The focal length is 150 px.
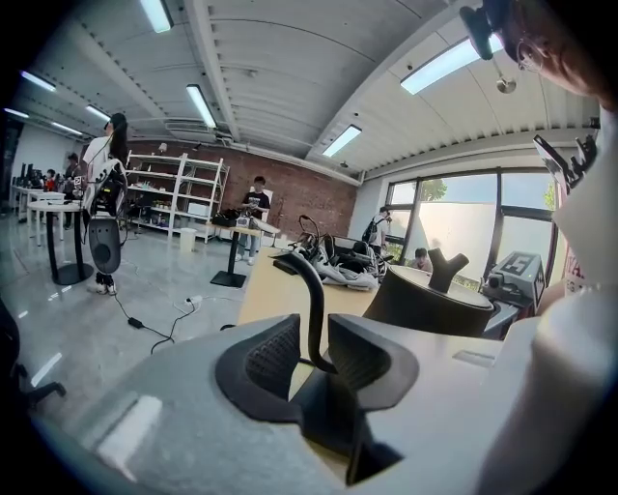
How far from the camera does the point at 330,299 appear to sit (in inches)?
15.82

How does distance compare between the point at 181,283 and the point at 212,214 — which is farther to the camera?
the point at 212,214

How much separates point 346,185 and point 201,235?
13.766ft

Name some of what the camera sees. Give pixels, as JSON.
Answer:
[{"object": "kettle", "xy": [430, 301]}, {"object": "thin curved spout", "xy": [315, 291]}]

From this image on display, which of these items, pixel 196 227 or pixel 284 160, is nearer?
pixel 196 227

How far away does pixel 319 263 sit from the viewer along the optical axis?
56.3 cm

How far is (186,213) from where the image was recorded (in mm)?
2709

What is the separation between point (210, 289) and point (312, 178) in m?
3.67

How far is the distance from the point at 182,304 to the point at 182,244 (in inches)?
65.62

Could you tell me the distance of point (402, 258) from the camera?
2872 millimetres

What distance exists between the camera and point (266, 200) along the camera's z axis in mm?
2537

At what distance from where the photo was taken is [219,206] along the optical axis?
129.47 inches

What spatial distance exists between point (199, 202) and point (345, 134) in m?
3.59

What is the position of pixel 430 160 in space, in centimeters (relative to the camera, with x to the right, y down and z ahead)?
(223.6, -158.9, 204.5)

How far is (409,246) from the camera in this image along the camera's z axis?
2783 mm

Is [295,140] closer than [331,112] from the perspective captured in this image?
No

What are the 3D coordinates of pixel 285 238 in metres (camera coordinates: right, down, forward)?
(-0.724, -0.208, 4.088)

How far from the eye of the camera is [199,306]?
108.9cm
